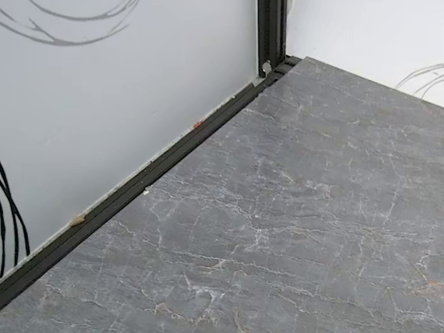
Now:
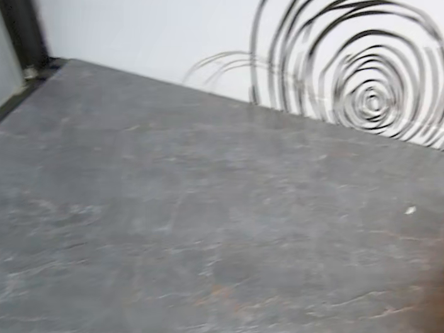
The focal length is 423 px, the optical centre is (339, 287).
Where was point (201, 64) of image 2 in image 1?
[418, 73]
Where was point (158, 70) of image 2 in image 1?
[374, 75]
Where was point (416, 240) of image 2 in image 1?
out of view
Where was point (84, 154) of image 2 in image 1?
[315, 138]
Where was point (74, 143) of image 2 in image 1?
[307, 128]
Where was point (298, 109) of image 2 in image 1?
out of view
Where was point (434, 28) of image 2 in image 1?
out of view
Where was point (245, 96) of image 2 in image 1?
out of view
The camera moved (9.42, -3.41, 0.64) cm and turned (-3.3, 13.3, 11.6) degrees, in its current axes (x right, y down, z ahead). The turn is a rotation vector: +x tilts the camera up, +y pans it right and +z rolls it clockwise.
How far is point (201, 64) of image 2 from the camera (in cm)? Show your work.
Same point in image 1: (418, 73)
Lens distortion: small, but non-square pixels can throw off triangulation
Estimated depth ≈ 54.9 cm
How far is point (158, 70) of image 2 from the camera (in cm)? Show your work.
Same point in image 1: (374, 75)
Lens distortion: small, but non-square pixels can throw off triangulation
Estimated depth ≈ 55.7 cm
